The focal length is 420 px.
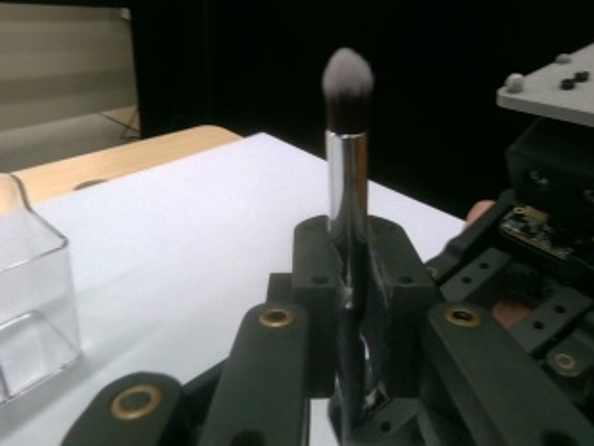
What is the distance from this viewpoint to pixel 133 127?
2065mm

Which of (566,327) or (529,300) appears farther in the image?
(529,300)

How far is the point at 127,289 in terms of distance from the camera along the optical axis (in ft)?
1.017

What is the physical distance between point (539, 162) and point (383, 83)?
0.973m

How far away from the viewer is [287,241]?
398mm

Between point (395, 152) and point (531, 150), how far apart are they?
97.7 centimetres

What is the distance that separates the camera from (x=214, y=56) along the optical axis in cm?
138.7

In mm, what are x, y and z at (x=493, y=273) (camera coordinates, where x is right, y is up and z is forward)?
(74, -19, 155)

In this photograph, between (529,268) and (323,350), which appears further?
(529,268)

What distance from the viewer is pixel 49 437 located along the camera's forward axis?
213 mm

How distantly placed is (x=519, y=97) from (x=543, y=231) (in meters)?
0.054

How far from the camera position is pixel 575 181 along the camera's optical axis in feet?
0.423

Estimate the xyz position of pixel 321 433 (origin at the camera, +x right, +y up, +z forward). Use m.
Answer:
(0.015, -0.122, 0.239)

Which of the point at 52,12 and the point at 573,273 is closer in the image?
the point at 573,273

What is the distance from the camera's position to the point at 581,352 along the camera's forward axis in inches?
4.72

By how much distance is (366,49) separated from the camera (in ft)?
3.398

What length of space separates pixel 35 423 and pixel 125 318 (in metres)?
0.082

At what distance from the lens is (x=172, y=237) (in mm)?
371

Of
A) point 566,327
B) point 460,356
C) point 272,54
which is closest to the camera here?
point 460,356

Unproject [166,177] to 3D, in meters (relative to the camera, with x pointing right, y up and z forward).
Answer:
(-0.142, 0.049, 0.458)

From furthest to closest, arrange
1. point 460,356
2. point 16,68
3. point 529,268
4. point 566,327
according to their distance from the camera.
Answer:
point 16,68 > point 529,268 > point 566,327 > point 460,356

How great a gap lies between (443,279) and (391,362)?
0.089m

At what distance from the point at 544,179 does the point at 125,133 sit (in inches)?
83.79
